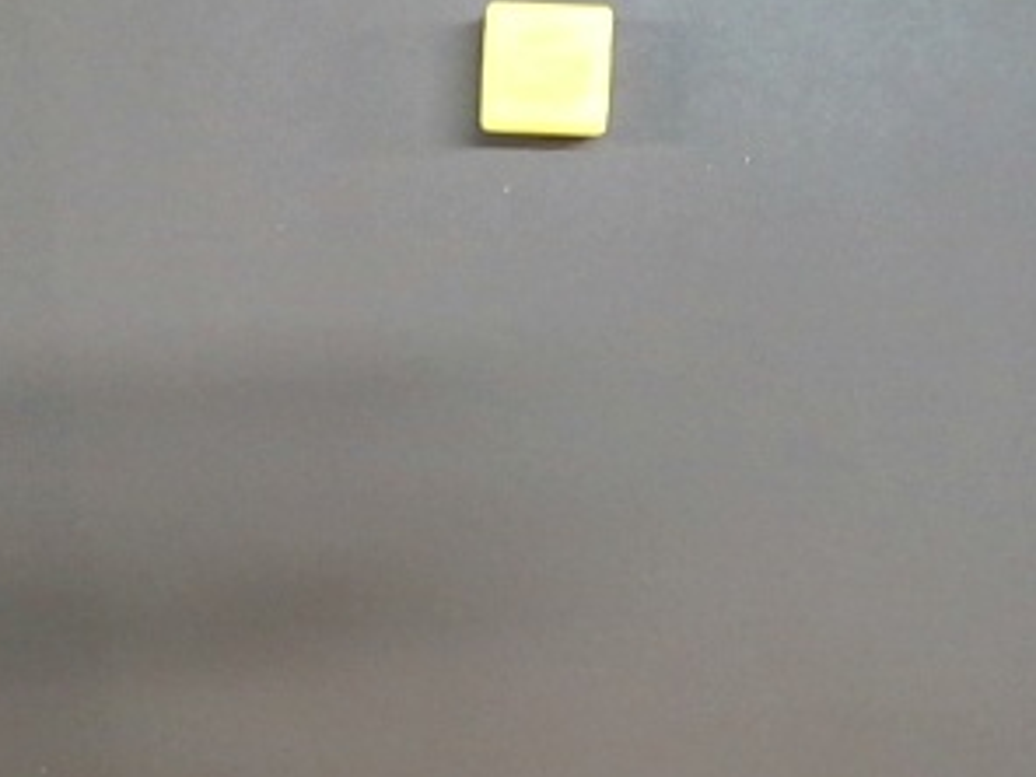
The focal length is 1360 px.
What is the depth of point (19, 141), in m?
0.593
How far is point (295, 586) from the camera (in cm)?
63.6
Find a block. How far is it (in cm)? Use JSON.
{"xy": [544, 85], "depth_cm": 54.4}
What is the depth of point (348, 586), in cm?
63.5
